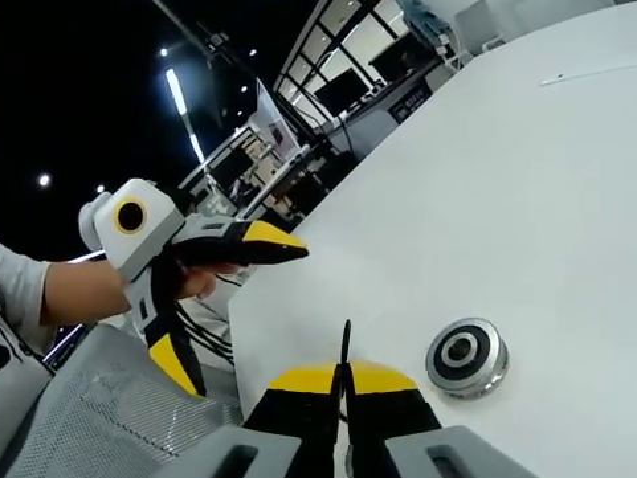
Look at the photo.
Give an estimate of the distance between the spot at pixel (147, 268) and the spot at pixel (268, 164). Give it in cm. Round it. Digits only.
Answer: 398
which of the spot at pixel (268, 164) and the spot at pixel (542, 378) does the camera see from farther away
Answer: spot at pixel (268, 164)
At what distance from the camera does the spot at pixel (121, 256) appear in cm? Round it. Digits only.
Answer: 19
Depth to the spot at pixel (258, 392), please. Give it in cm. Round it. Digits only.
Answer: 25
